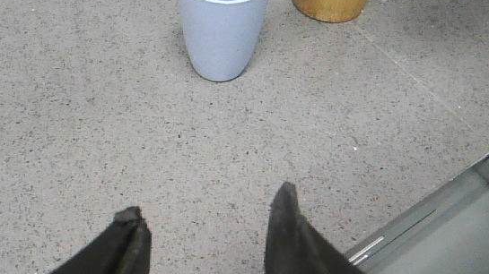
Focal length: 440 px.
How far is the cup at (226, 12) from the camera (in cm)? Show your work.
Real size ≈ 6.9 cm
Edge pixels: (180, 12), (264, 12)
Size in pixels = 264 − 180 = 84 px
Distance = focal length × real size ÷ size in pixels = 440 × 6.9 ÷ 84 = 36.1 cm
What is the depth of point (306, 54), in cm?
45.4
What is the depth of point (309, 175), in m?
0.373
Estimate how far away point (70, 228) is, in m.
0.339
